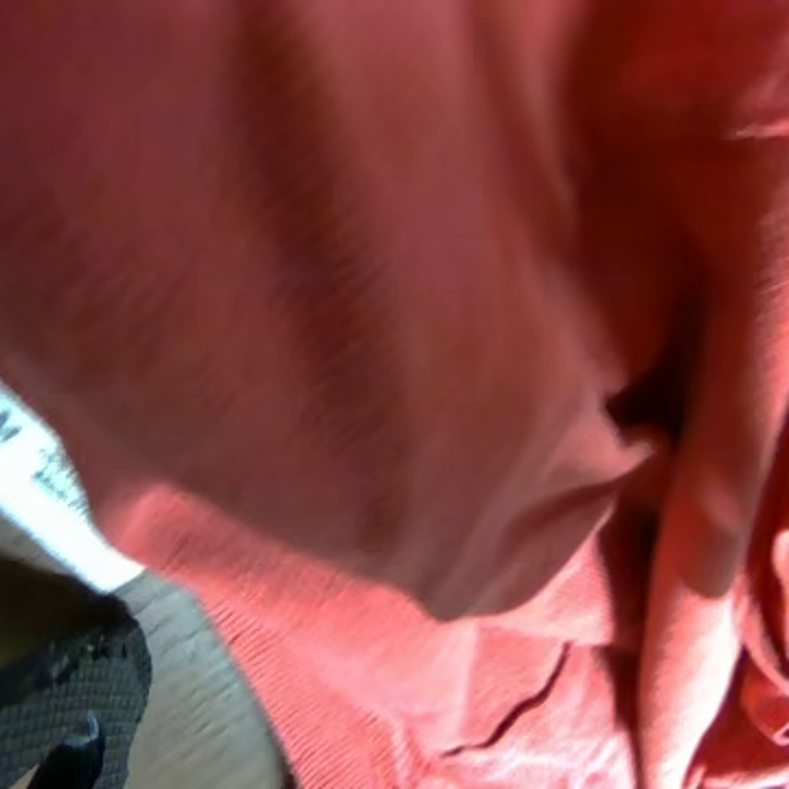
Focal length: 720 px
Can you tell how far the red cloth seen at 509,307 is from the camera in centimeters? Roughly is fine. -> Depth: 7 cm.
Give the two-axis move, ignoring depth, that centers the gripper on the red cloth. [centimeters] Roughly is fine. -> Just 0 cm right and 5 cm up.
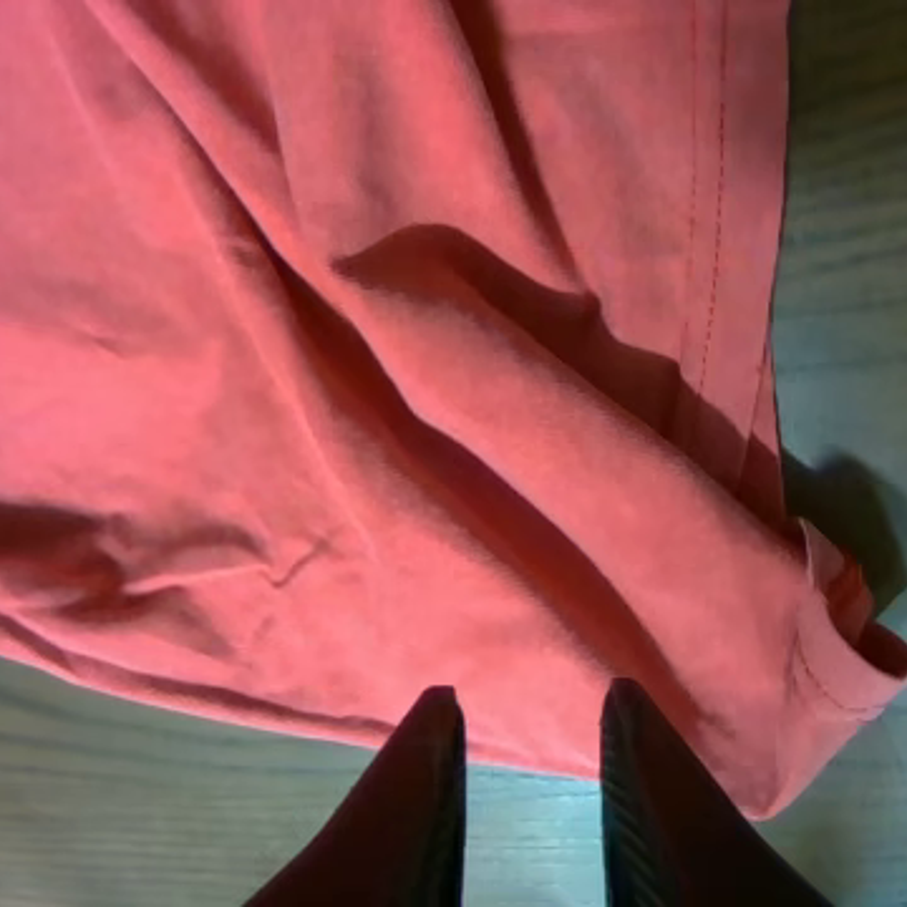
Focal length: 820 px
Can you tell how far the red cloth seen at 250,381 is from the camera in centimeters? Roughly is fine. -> Depth: 21 cm.
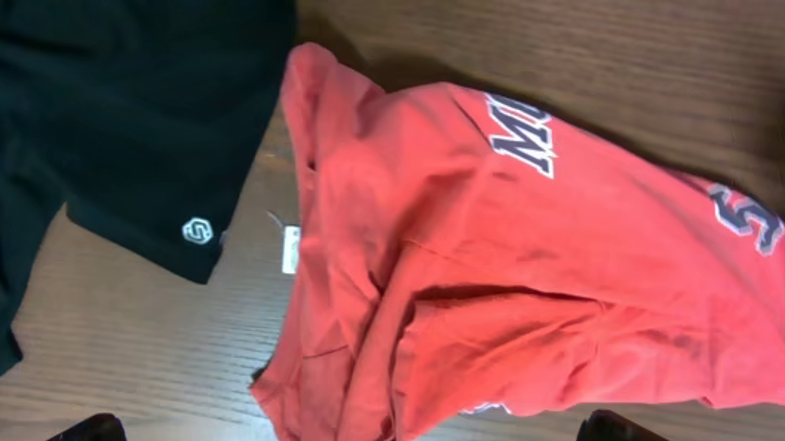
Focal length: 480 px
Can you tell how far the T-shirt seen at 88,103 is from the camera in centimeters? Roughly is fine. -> Depth: 30 cm.
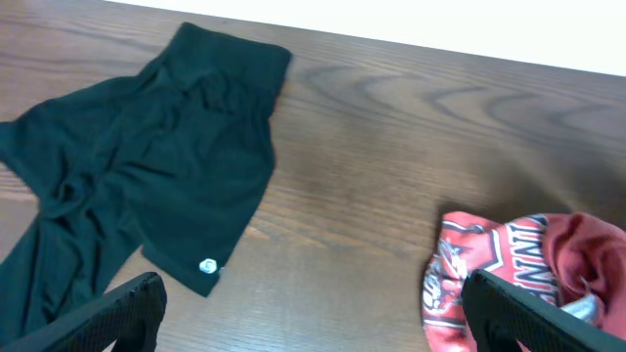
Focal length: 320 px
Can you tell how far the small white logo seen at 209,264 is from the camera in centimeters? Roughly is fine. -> Depth: 38 cm.
